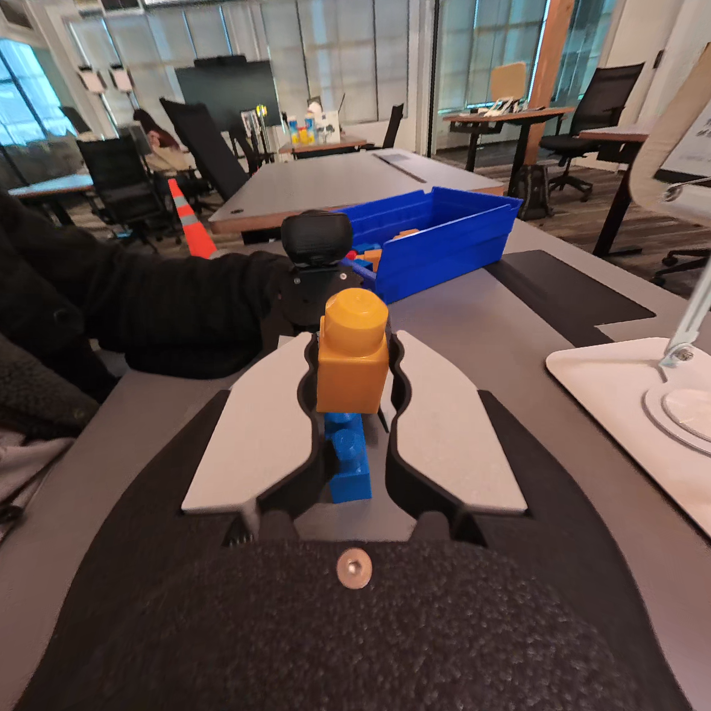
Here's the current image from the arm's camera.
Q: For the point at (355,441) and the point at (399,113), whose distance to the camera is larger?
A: The point at (399,113) is the farther one.
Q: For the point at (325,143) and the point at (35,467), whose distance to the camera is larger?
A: The point at (325,143) is the farther one.
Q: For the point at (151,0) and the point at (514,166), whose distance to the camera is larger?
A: The point at (151,0) is the farther one.
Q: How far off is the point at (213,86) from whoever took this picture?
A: I'd say 4.64 m.
